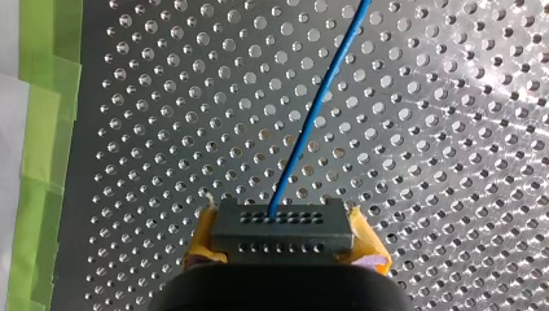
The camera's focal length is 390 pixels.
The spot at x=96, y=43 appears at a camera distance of 301 mm.
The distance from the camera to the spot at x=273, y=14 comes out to 283 mm.
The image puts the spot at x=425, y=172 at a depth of 305 mm.
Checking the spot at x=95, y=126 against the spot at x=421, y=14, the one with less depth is the spot at x=421, y=14.
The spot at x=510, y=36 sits 272 mm from the camera.
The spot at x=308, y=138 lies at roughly 305 mm from the camera.
